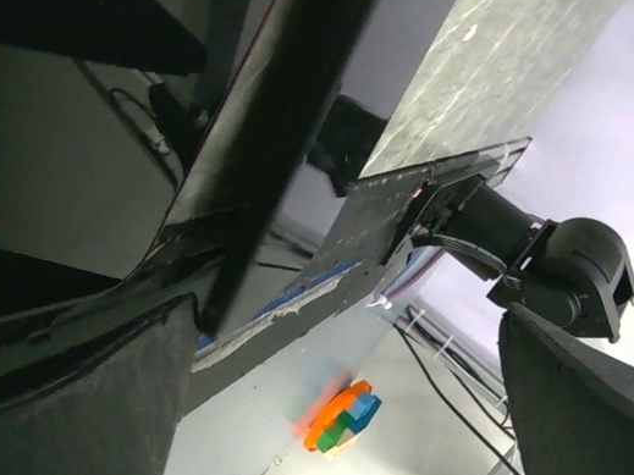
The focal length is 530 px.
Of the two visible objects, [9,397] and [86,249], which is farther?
[86,249]

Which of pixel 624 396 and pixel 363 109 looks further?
pixel 363 109

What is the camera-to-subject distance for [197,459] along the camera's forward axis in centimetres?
33.1

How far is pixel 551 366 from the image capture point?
9.7 cm

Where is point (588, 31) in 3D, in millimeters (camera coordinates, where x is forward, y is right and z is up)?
(456, 246, 188)

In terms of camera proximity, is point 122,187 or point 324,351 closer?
point 122,187

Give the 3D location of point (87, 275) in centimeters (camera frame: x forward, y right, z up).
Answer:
(11.4, -4.7, -0.8)

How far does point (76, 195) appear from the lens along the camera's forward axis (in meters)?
0.095

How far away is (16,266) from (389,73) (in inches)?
4.50

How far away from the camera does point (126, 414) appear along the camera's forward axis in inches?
4.17

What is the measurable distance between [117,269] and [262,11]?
63 millimetres

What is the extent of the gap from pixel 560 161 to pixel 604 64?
122 mm

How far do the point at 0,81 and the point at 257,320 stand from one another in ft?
0.555

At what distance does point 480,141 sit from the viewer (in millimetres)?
388

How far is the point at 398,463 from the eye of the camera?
0.927 metres

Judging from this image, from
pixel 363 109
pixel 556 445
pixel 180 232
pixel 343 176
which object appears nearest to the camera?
pixel 556 445

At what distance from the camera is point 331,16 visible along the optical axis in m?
0.128

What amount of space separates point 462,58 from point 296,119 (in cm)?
12.2

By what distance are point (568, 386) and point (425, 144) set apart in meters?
0.202

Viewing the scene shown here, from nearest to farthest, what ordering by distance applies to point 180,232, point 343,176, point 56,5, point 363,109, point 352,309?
1. point 56,5
2. point 180,232
3. point 363,109
4. point 343,176
5. point 352,309

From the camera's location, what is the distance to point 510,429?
27.69 inches

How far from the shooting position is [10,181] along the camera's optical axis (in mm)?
83

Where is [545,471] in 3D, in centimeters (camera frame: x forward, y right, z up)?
(10.0, 4.5, -4.7)
